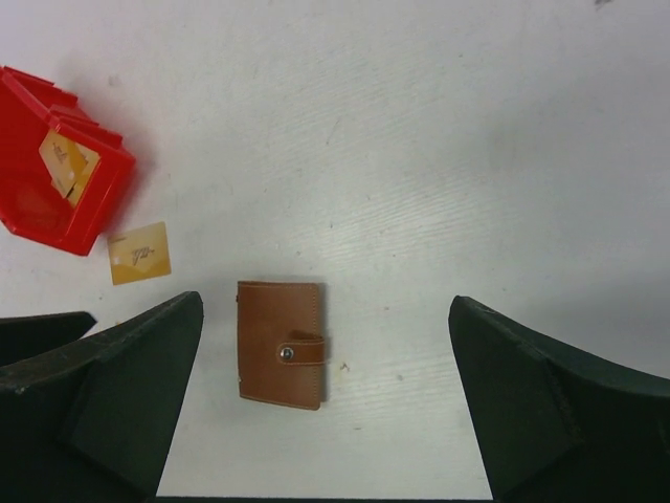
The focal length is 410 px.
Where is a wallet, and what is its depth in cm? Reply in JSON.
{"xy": [280, 340], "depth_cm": 34.6}
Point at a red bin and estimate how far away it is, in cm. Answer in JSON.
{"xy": [54, 214], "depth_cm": 44.0}
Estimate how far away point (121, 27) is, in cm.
43.7
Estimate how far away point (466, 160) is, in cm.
29.7
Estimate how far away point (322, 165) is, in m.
0.343
